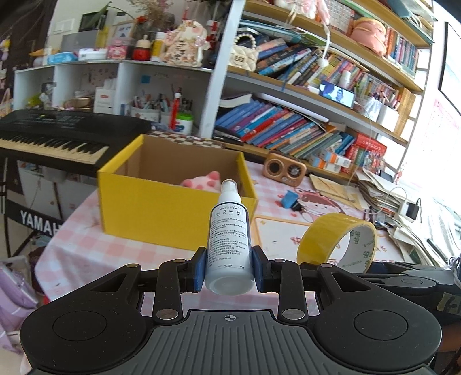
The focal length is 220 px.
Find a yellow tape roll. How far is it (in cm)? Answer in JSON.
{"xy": [317, 244], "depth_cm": 18.6}
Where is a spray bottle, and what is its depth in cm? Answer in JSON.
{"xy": [229, 271], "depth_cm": 11.4}
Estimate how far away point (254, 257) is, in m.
0.119
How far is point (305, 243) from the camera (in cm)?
19.9
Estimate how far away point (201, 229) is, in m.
0.316
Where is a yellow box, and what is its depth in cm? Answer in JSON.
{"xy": [143, 203], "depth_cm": 29.0}
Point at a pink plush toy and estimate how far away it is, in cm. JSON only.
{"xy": [210, 183], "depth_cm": 40.7}
